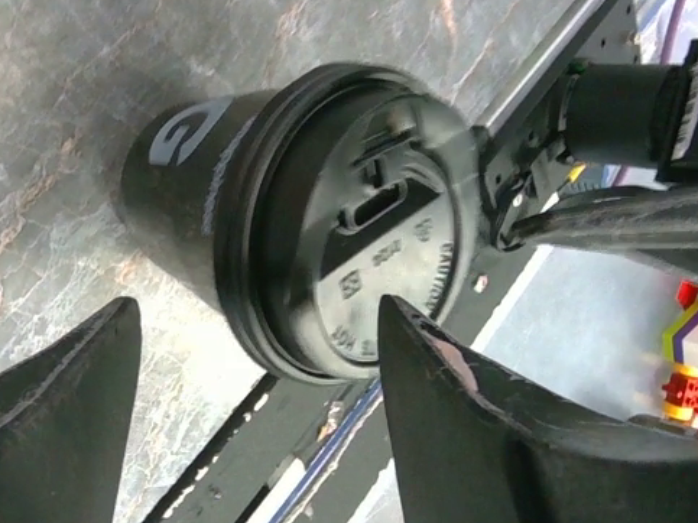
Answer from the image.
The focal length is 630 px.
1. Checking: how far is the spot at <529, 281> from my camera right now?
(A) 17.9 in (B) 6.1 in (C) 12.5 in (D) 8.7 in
A
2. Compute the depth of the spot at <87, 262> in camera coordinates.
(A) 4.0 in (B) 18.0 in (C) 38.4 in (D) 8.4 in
D
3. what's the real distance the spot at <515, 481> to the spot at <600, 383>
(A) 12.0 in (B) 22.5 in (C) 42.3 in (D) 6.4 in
B
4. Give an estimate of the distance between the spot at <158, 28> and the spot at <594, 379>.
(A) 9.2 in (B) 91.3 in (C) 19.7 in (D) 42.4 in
C
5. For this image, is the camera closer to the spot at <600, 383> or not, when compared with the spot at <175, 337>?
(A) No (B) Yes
A
